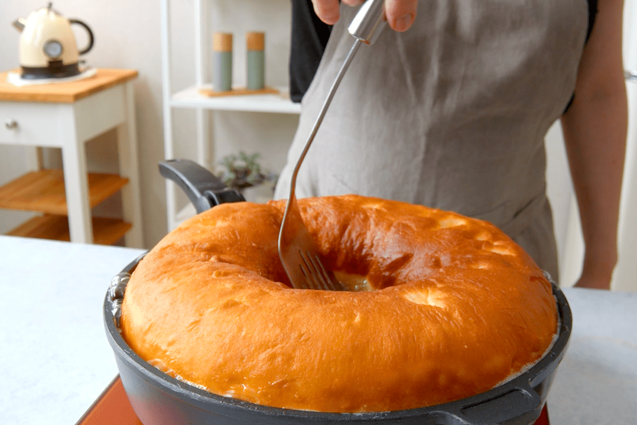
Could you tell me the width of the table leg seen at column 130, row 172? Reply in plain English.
It measures about 0.2 feet.

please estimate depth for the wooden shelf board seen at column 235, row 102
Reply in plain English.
The camera is 7.3 feet from the wooden shelf board seen at column 235, row 102.

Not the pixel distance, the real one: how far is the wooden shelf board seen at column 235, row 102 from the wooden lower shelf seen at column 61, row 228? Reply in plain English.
The distance is about 2.4 feet.

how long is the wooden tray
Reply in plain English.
close to 0.7 feet

